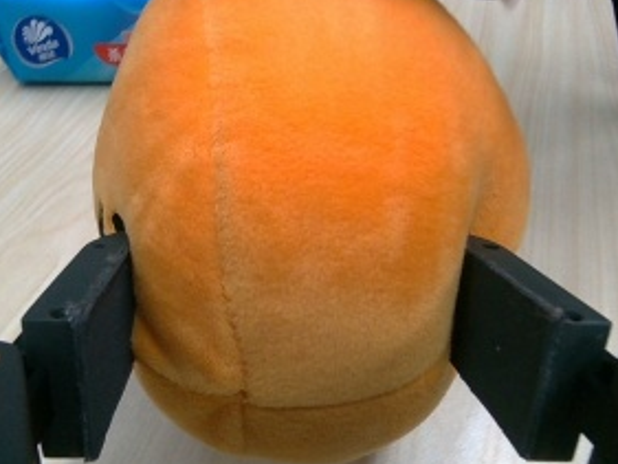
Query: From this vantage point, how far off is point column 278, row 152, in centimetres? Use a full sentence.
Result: From the viewpoint of this photo, point column 278, row 152 is 6.9 cm away.
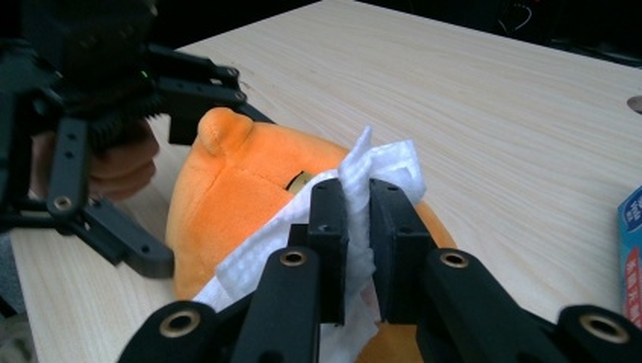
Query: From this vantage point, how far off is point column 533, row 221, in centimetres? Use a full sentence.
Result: From the viewpoint of this photo, point column 533, row 221 is 23.4 cm away.
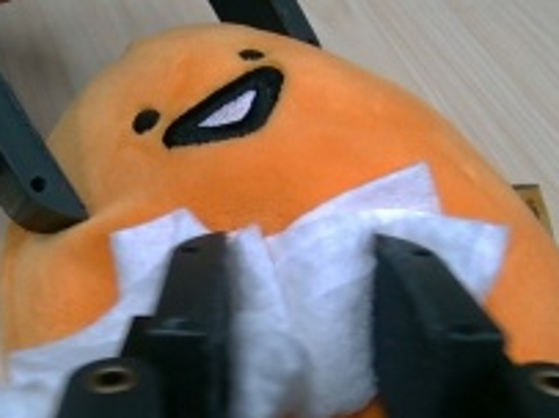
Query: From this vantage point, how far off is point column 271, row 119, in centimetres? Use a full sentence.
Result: From the viewpoint of this photo, point column 271, row 119 is 12.4 cm away.
